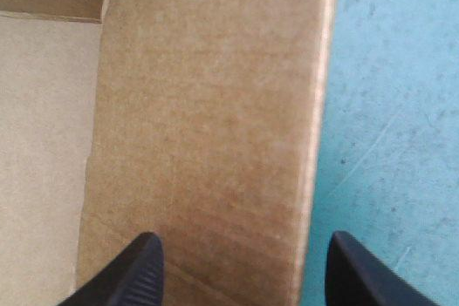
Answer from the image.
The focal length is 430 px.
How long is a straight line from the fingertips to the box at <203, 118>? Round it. 0.04 meters
